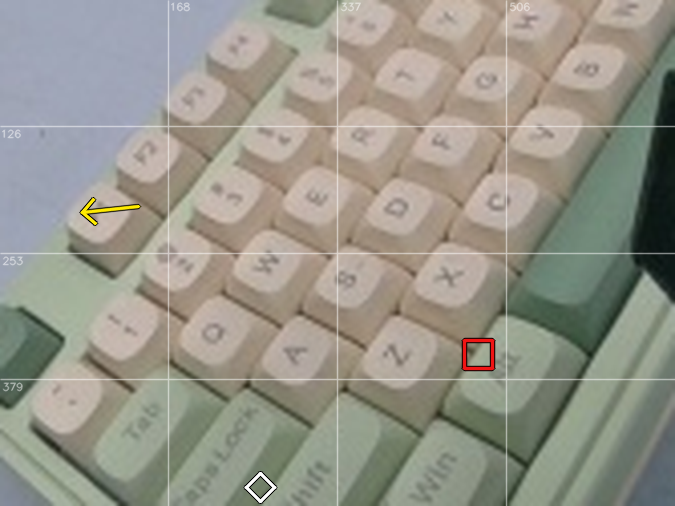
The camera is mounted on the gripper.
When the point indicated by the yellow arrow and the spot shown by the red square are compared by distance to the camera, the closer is the spot shown by the red square.
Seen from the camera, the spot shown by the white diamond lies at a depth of 16.6 centimeters.
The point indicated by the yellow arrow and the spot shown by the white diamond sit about 8.2 centimeters from each other.
